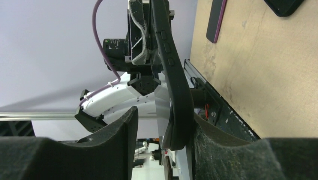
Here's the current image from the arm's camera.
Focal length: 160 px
- sideways offset the case at pixel (174,75) vs gripper
- Right by 1.0 cm.
